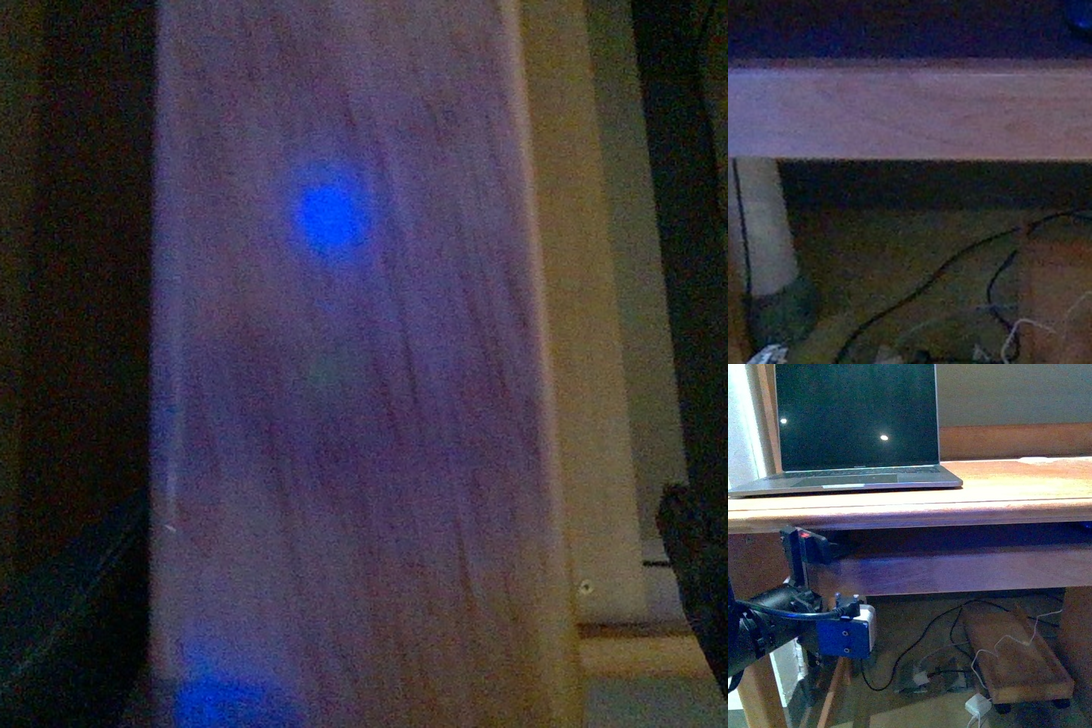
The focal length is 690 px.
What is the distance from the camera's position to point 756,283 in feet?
3.924

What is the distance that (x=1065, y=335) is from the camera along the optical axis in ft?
3.497

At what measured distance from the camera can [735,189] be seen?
1.106m

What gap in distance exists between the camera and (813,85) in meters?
0.349

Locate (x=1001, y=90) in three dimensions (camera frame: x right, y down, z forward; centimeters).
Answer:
(4.5, -4.4, 33.2)

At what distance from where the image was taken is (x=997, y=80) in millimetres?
330

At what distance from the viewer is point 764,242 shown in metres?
1.164

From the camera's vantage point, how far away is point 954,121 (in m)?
0.345

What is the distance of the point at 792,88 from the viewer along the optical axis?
35.2cm

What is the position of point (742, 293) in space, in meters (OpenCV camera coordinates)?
(-0.278, 0.191, 1.204)

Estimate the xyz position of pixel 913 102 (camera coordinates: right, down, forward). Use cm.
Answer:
(0.3, -3.9, 34.4)

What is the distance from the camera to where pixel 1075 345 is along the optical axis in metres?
1.039
